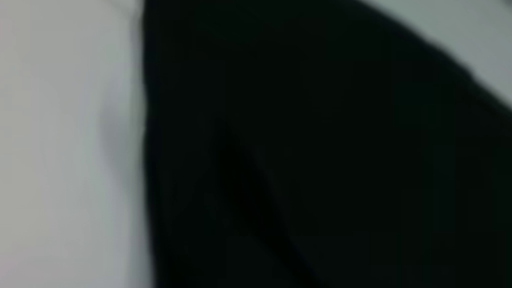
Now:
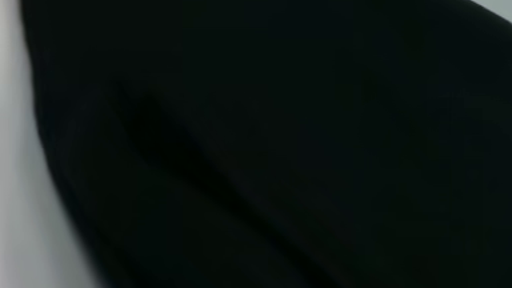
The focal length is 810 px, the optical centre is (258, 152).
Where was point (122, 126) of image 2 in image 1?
[215, 199]
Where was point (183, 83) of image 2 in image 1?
[269, 165]
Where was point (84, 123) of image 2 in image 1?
[185, 192]
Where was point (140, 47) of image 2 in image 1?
[235, 126]
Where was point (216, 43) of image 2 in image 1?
[298, 130]
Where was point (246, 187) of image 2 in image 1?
[316, 273]
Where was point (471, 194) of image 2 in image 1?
out of view
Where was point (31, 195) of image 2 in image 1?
[135, 253]
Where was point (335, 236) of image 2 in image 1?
out of view
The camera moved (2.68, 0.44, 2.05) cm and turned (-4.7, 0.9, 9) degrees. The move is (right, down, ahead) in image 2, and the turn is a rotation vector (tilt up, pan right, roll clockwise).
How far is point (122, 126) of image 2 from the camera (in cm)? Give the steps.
Match in image 1: (215, 199)
Lens distortion: small
Without the rotation = (215, 199) rotated by (4.7, -0.9, -9) degrees = (205, 140)
Parallax in x = 205 - 122 = 83 px
Pixels from centre = 205 - 258 = -53 px
Depth = (focal length × move right - pixels from centre × move ahead) / parallax = (810 × 2.68 - (-53) × 2.05) / 83 = (2170.8 - (-108.65)) / 83 = 2279.45 / 83 = 27.5 cm
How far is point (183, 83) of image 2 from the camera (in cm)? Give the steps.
Match in image 1: (269, 165)
Lens distortion: small
Without the rotation = (269, 165) rotated by (4.7, -0.9, -9) degrees = (253, 98)
Parallax in x = 253 - 183 = 70 px
Pixels from centre = 253 - 258 = -5 px
Depth = (focal length × move right - pixels from centre × move ahead) / parallax = (810 × 2.68 - (-5) × 2.05) / 70 = (2170.8 - (-10.25)) / 70 = 2181.05 / 70 = 31.2 cm
